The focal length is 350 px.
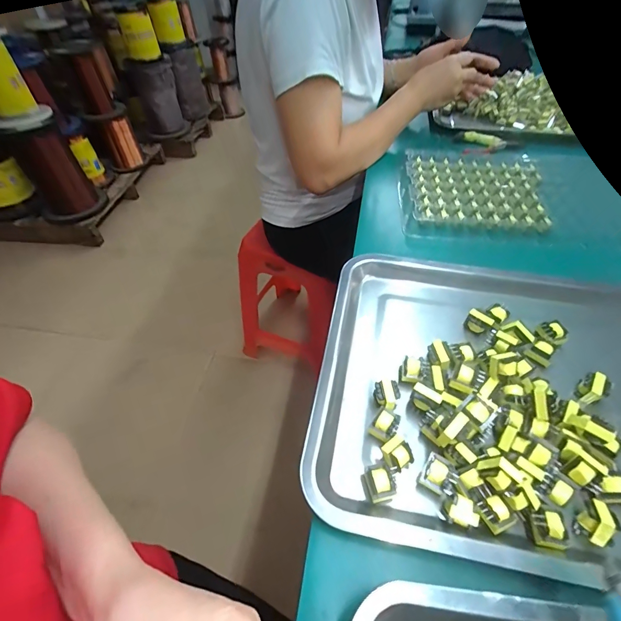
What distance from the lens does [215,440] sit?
1466 millimetres

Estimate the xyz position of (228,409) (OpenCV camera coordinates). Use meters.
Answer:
(-0.341, 0.412, 1.464)

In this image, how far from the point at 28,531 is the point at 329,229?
751 mm

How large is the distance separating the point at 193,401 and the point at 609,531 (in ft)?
4.669

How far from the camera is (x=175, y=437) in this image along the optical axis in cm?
146.8

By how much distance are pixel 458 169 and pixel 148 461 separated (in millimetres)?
1511

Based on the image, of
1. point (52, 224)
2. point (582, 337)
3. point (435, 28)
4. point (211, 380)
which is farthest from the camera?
point (52, 224)

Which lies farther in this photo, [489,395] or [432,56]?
[432,56]

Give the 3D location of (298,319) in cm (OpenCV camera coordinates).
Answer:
(-5.1, 3.7, 151.9)

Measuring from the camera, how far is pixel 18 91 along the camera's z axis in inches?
72.32

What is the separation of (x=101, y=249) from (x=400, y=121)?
7.140ft

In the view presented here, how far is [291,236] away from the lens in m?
0.874

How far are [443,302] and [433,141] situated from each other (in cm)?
41.9

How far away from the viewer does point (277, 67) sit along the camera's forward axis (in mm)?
553

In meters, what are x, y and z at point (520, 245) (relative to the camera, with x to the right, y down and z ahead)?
(0.282, -0.087, 0.475)

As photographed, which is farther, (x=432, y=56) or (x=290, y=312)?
(x=290, y=312)

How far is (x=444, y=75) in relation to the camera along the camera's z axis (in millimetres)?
583

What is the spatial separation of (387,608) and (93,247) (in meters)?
2.514

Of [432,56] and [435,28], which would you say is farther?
[435,28]

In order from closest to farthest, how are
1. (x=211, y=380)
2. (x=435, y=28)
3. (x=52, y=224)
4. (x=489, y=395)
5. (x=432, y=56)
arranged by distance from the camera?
1. (x=489, y=395)
2. (x=432, y=56)
3. (x=435, y=28)
4. (x=211, y=380)
5. (x=52, y=224)

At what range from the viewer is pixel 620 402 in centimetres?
32.9

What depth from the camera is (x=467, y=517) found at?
0.246 meters

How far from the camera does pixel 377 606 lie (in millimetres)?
212
